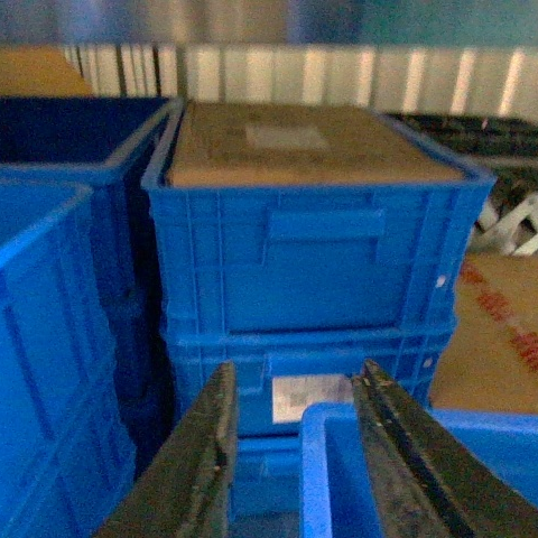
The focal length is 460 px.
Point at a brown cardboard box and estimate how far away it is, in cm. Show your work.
Pixel: (231, 145)
Opposite edges: (177, 145), (413, 145)
Apparent span = 413 − 177 = 236 px
Actual span ≈ 29.0 cm
Distance = focal length × actual span / apparent span = 460 × 29.0 / 236 = 56.5 cm
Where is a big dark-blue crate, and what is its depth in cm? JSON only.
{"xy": [263, 358], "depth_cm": 47.4}
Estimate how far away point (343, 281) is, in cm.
44.9
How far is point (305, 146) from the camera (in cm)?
55.6
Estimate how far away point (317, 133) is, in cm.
62.1
